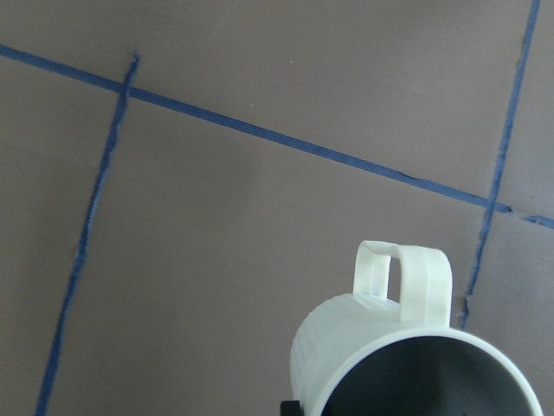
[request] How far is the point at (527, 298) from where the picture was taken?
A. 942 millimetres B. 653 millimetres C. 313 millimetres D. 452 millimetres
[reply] D
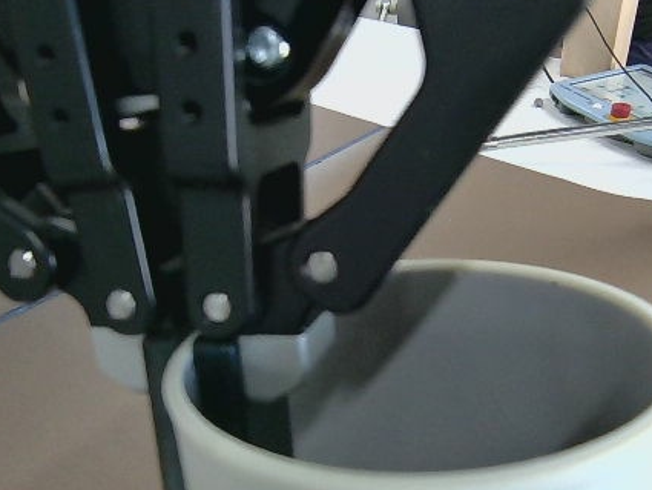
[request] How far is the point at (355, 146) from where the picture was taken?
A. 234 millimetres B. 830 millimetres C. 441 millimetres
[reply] B
